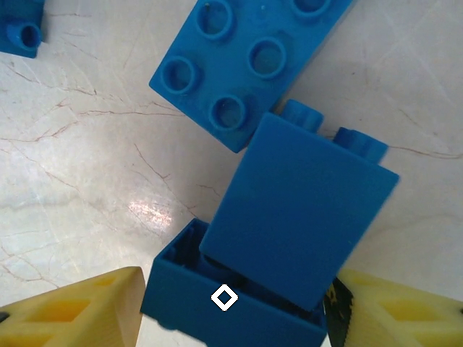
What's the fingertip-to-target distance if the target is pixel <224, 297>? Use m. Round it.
Roughly 0.02 metres.

